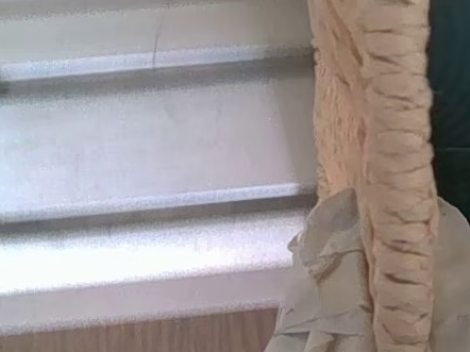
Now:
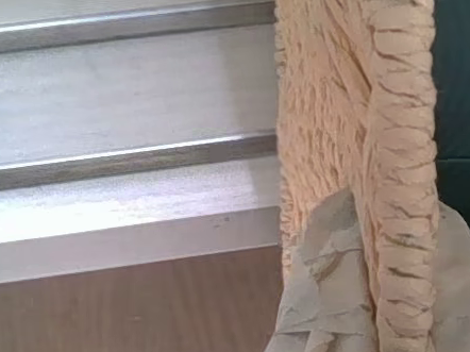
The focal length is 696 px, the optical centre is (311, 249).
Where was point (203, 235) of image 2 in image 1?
[277, 285]
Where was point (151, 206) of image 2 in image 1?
[225, 255]
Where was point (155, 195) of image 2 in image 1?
[230, 243]
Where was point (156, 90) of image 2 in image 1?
[236, 134]
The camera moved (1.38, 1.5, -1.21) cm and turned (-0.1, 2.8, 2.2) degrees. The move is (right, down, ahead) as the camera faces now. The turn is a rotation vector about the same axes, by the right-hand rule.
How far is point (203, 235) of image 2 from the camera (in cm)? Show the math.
Match in image 1: (277, 285)
Lens distortion: small
Corrected for the turn = (277, 285) rotated by (0.1, -2.8, -2.2) degrees = (244, 286)
Parallax in y = 286 - 235 = 51 px
Pixels from centre = 286 - 249 = 37 px
Depth = (focal length * move down - pixels from centre * move ahead) / parallax = (696 * 1.5 - 37 * (-1.21)) / 51 = (1044 - (-44.77)) / 51 = 1088.77 / 51 = 21.3 cm
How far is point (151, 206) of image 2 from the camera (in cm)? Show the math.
Match in image 1: (225, 255)
Lens distortion: small
Corrected for the turn = (225, 255) rotated by (0.1, -2.8, -2.2) degrees = (191, 258)
Parallax in y = 258 - 206 = 52 px
Pixels from centre = 258 - 249 = 9 px
Depth = (focal length * move down - pixels from centre * move ahead) / parallax = (696 * 1.5 - 9 * (-1.21)) / 52 = (1044 - (-10.89)) / 52 = 1054.89 / 52 = 20.3 cm
